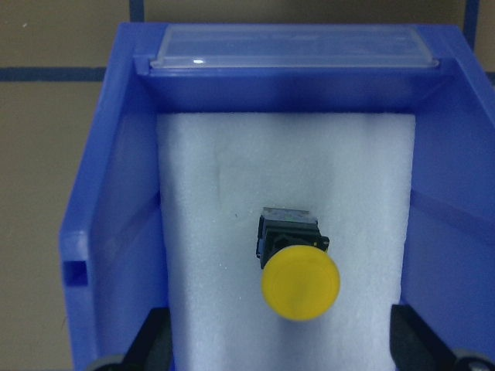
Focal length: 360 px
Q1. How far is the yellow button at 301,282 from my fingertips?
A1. Approximately 2.0 centimetres.

